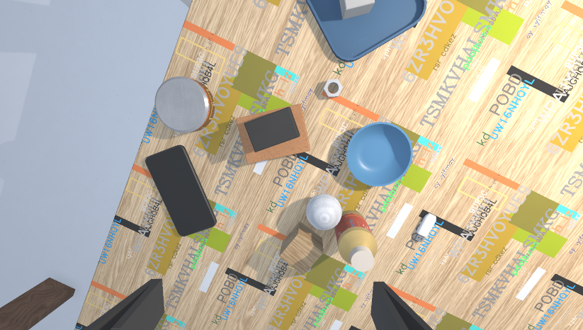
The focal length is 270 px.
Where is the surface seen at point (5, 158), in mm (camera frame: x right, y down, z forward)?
(-1295, -32, 1221)

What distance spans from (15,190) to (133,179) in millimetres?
1270

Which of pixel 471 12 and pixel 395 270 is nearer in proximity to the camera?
pixel 471 12

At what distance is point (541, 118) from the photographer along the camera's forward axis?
0.403 metres

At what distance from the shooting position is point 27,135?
3.911ft

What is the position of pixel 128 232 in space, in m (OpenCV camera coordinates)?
(-0.298, 0.124, 0.492)

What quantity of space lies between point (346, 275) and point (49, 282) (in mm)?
1548

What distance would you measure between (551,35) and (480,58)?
10.0cm

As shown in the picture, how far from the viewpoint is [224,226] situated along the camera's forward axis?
47.6 centimetres

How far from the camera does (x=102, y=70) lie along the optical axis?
1113mm

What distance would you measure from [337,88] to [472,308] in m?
0.455

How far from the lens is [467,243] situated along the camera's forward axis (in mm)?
449

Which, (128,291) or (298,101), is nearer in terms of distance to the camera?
(298,101)

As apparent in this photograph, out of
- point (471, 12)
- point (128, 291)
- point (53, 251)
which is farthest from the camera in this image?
point (53, 251)

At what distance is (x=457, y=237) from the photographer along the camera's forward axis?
44.8 cm

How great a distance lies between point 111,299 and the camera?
1.712 feet

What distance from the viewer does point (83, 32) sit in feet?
3.576
